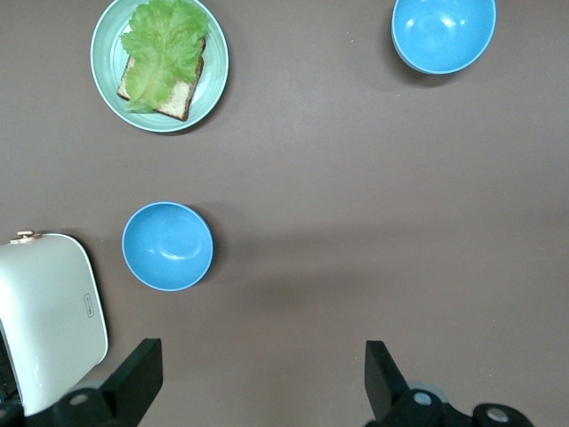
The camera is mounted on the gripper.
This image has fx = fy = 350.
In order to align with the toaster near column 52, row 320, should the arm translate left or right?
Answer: left
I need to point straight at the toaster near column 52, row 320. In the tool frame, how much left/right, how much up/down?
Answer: 30.6 centimetres left, 10.2 centimetres down
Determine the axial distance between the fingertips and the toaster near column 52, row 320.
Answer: 28.5 centimetres
